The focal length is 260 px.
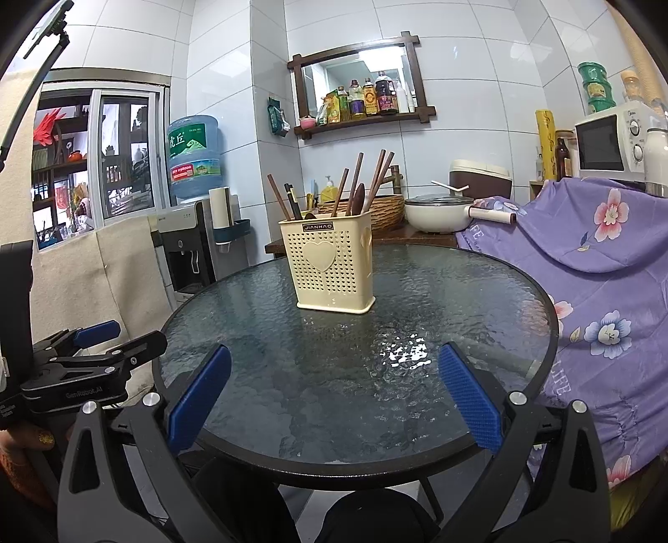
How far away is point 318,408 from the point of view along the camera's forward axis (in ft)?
0.74

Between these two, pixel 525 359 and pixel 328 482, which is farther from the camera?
pixel 525 359

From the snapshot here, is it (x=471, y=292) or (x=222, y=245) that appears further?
(x=222, y=245)

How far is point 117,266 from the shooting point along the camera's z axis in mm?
829

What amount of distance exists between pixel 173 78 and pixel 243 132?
26.64 inches

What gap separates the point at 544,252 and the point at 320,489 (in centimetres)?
80.2

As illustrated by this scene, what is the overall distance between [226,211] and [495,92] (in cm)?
146.3

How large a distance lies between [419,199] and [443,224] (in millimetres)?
148

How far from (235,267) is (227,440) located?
105.1 cm

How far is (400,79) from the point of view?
106.5 centimetres

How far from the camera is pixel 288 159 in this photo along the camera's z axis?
4.204 feet

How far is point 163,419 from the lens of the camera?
0.197 ft

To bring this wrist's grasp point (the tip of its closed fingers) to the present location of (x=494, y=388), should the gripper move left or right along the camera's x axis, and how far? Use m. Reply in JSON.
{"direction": "right", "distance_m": 0.056}

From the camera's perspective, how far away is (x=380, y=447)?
0.569 ft

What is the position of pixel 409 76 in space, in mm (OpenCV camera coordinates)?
(403, -1031, 1044)

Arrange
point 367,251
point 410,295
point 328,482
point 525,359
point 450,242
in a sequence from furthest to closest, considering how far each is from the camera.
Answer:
1. point 450,242
2. point 410,295
3. point 367,251
4. point 525,359
5. point 328,482

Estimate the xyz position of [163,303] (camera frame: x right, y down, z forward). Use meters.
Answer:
(-0.850, 0.171, 1.072)

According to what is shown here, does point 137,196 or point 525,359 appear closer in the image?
point 525,359

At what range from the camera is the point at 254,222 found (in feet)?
3.82

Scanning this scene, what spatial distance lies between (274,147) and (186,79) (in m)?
0.80

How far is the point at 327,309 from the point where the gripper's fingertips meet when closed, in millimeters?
301

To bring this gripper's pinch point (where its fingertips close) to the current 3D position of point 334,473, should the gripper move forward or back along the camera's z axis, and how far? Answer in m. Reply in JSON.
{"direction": "forward", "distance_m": 0.020}

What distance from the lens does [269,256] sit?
1196mm

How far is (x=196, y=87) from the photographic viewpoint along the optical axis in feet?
3.38

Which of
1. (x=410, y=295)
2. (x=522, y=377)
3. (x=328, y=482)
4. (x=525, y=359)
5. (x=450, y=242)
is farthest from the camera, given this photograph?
(x=450, y=242)

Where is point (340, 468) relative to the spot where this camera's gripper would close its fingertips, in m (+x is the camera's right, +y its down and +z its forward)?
(0.004, 0.116, 0.024)

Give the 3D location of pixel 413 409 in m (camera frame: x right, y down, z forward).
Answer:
(0.075, 0.131, 0.208)
